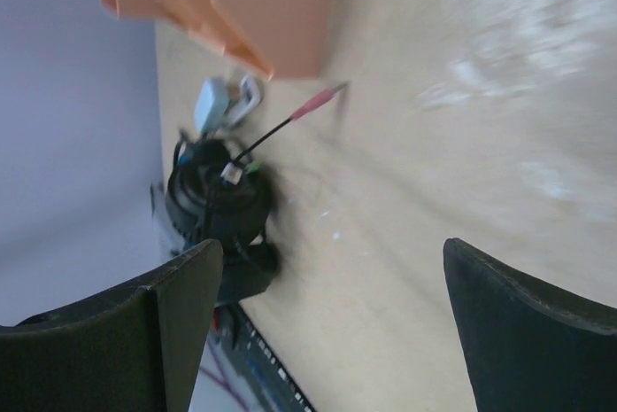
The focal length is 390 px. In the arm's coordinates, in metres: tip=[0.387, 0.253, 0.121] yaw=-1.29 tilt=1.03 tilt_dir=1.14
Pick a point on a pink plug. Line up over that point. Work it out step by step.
Pink plug: pixel (322, 97)
Where the gripper would land: (488, 196)
Offset right in the picture: about -0.143 m
Offset up in the picture: about 0.050 m
Picture right, in the arm's axes = (cos(yaw), sin(yaw)) = (cos(-1.29), sin(-1.29)) = (0.277, -0.961)
Picture up, in the arm's axes = (-sin(yaw), cos(yaw)) = (0.961, 0.277)
Move = offset right * picture right + offset up * picture up = -0.143 * (0.277, -0.961) + 0.050 * (0.961, 0.277) = (0.008, 0.151) m
New position = tip + move = (0.387, 0.253) + (0.008, 0.151) = (0.395, 0.404) m
Distance to move = sqrt(0.008^2 + 0.151^2) = 0.151 m
Lined up before moving (within 0.02 m)? 0.151 >= 0.02, so no
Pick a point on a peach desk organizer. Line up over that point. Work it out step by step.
Peach desk organizer: pixel (259, 24)
Where the gripper would land: (488, 196)
Offset right in the picture: about -0.146 m
Offset up in the picture: about 0.099 m
Picture right, in the arm's axes = (cos(yaw), sin(yaw)) = (cos(-1.29), sin(-1.29)) = (0.277, -0.961)
Picture up, in the arm's axes = (-sin(yaw), cos(yaw)) = (0.961, 0.277)
Move = offset right * picture right + offset up * picture up = -0.146 * (0.277, -0.961) + 0.099 * (0.961, 0.277) = (0.055, 0.168) m
New position = tip + move = (0.387, 0.253) + (0.055, 0.168) = (0.442, 0.421) m
Distance to move = sqrt(0.055^2 + 0.168^2) = 0.177 m
Lined up before moving (within 0.02 m)? 0.177 >= 0.02, so no
